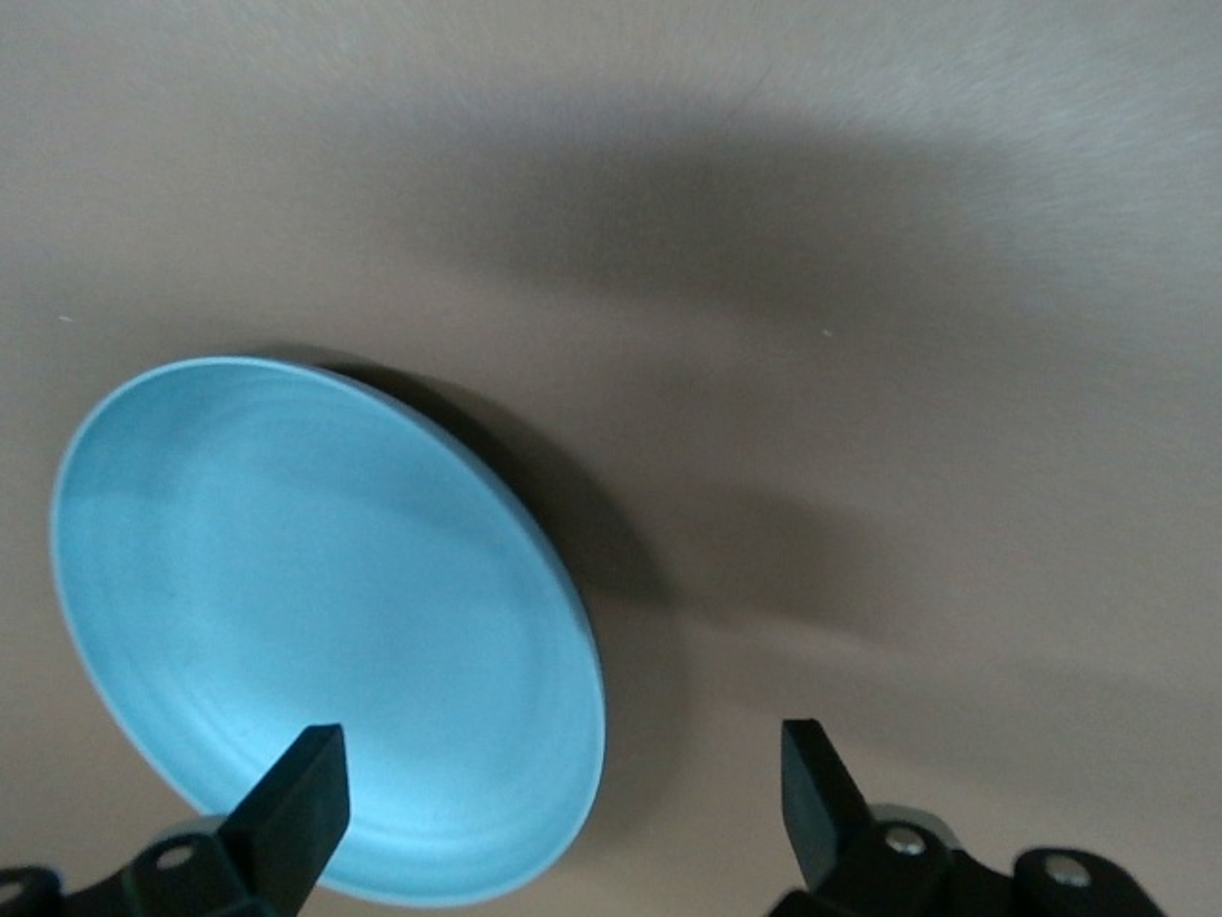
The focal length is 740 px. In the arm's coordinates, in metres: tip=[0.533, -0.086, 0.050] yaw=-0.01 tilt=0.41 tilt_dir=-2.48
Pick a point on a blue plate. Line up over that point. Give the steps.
Blue plate: pixel (316, 614)
Going straight down, the gripper lands at: (644, 590)
Error right in the image ≈ -0.120 m
Error up in the image ≈ -0.027 m
Image right, in the arm's axes = (cos(yaw), sin(yaw)) = (cos(-0.01), sin(-0.01)) = (1.000, -0.010)
Image up, in the arm's axes = (-sin(yaw), cos(yaw)) = (0.010, 1.000)
Move = error right × image right + error up × image up = -0.120 × (1.000, -0.010) + (-0.027) × (0.010, 1.000) = (-0.120, -0.026) m
New position = tip + move = (0.533, -0.086) + (-0.120, -0.026) = (0.413, -0.112) m
Distance to move = √((-0.120)² + (-0.026)²) = 0.123 m
Already lined up (within 0.02 m)? 0.123 ≥ 0.02, so no
